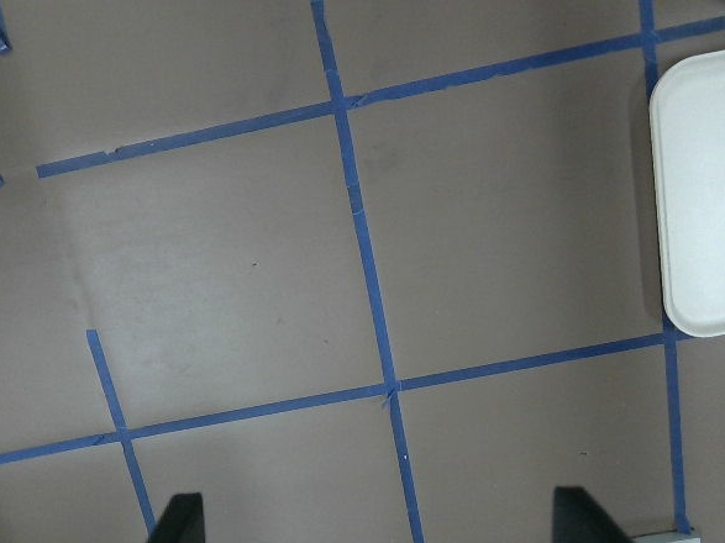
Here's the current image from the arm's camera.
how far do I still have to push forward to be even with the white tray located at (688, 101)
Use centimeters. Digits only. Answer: 29.3
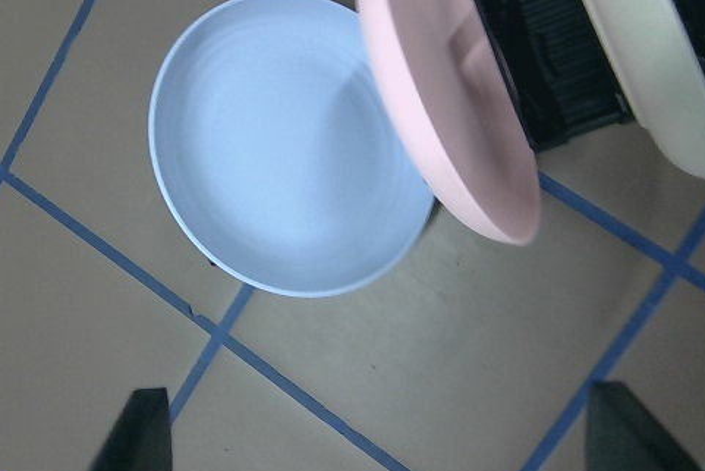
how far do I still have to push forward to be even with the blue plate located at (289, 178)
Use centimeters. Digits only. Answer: 31.5
